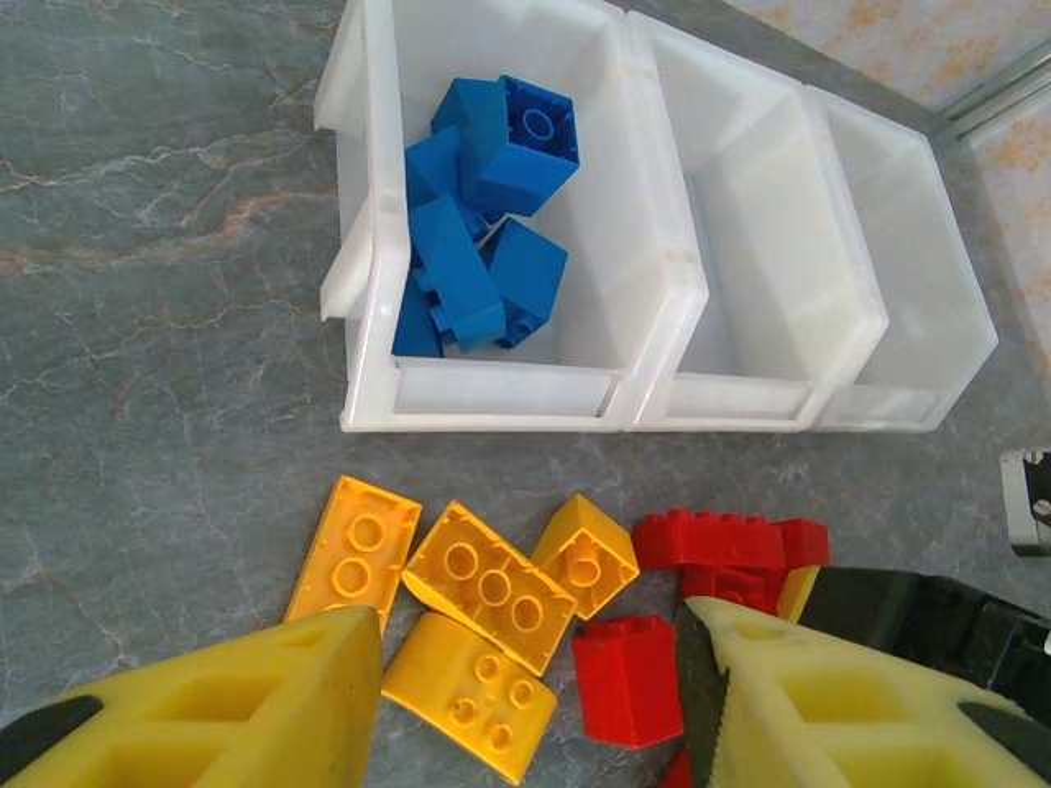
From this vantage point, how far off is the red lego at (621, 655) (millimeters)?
240 mm
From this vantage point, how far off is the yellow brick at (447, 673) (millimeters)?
220 mm
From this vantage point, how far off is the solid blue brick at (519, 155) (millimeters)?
237 mm
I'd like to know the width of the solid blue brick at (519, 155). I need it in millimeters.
47 mm
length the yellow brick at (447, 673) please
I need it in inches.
2.3 in
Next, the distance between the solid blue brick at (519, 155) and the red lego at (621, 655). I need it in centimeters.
18.9 cm
